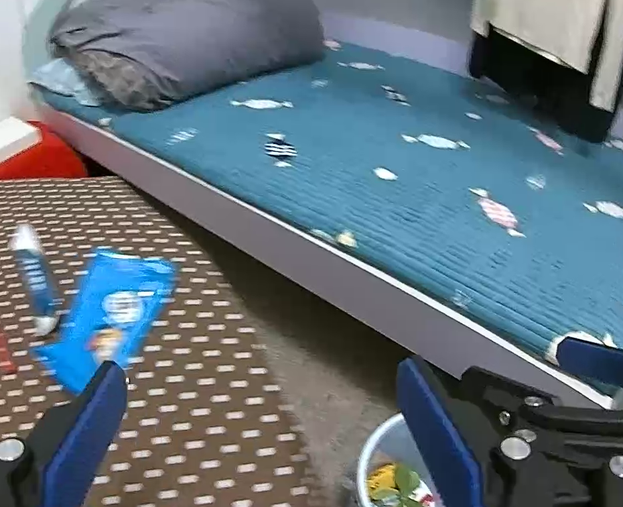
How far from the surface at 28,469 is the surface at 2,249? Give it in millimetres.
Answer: Approx. 269 millimetres
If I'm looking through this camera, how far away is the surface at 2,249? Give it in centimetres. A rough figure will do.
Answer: Approx. 25 centimetres
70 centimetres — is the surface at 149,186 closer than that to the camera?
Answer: Nope
